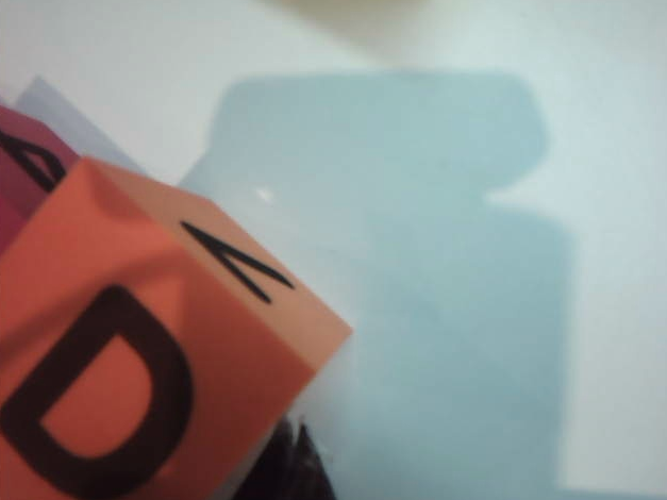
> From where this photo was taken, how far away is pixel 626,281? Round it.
Roughly 0.11 metres from the viewpoint.
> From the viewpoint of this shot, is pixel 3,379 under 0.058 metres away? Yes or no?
no
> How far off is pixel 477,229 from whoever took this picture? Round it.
About 0.12 metres.
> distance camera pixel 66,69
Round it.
The depth is 0.14 metres.
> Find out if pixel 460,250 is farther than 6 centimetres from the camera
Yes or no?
yes
